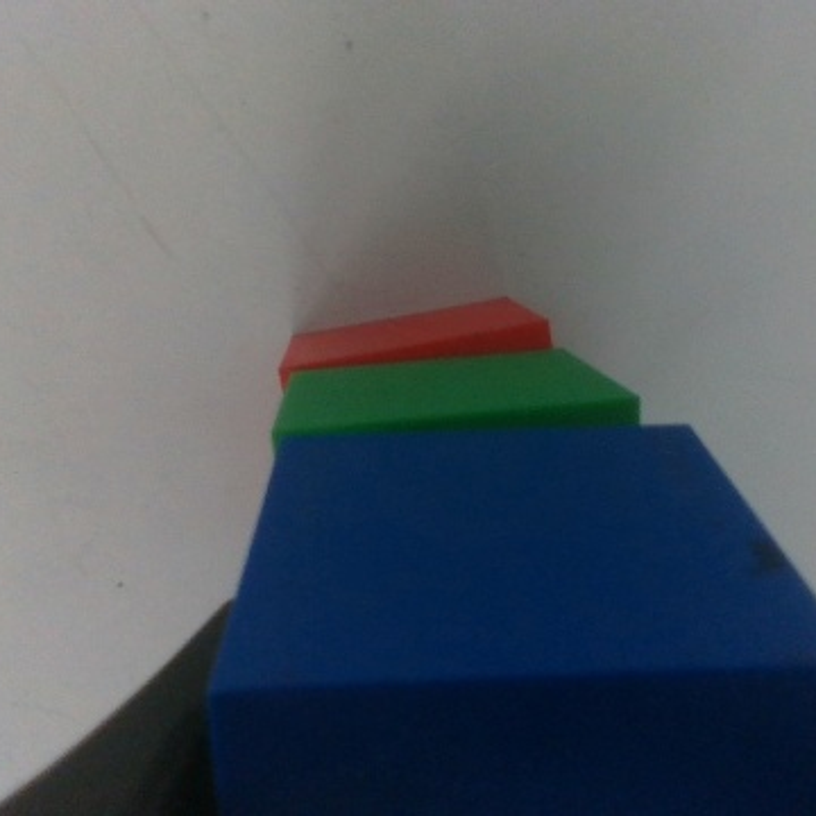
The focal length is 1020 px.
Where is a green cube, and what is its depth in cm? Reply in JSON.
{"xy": [533, 388], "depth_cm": 17.3}
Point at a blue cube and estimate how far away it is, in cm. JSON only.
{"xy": [533, 638], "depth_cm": 9.5}
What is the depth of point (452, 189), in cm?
21.7
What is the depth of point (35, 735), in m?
0.238
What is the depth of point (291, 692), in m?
0.087
